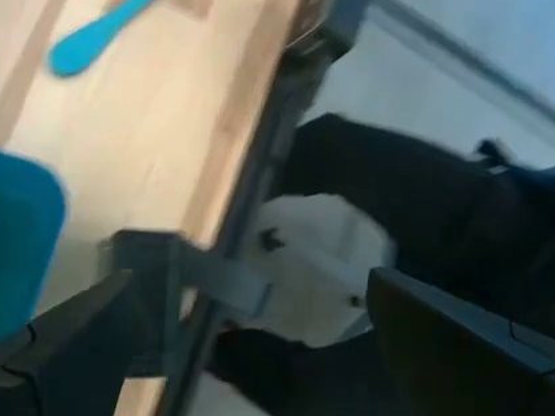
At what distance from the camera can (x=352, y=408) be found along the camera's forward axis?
0.570m

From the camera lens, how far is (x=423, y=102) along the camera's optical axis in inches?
60.58

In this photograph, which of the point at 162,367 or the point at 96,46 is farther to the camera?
the point at 96,46

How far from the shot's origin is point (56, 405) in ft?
0.193

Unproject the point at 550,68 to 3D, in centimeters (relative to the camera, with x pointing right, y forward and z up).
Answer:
(106.4, 186.0, 54.8)

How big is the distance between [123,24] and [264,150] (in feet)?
0.380

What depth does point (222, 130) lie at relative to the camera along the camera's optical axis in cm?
27.5

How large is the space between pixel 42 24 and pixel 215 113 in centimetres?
11.3

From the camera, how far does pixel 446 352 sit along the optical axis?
3.19 inches

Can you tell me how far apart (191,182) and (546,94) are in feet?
6.412

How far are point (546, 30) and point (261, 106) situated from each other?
6.615ft

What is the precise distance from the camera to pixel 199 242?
0.261 meters

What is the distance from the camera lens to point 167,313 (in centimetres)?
16.8

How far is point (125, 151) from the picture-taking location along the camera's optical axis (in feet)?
0.807

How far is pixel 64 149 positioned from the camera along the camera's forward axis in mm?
231

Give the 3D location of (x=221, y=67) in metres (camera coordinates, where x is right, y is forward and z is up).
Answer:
(-0.037, 0.279, 0.091)

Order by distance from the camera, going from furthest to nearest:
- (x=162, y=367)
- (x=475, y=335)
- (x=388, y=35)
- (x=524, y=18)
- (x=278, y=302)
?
1. (x=524, y=18)
2. (x=388, y=35)
3. (x=278, y=302)
4. (x=162, y=367)
5. (x=475, y=335)

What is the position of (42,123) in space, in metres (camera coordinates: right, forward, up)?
(-0.131, 0.227, 0.047)

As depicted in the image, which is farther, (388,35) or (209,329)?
(388,35)

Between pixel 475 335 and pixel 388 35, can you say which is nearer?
pixel 475 335

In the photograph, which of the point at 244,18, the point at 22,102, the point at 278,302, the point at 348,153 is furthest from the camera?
the point at 278,302

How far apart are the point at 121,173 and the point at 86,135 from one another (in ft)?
0.095

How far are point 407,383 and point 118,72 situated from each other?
0.230 m
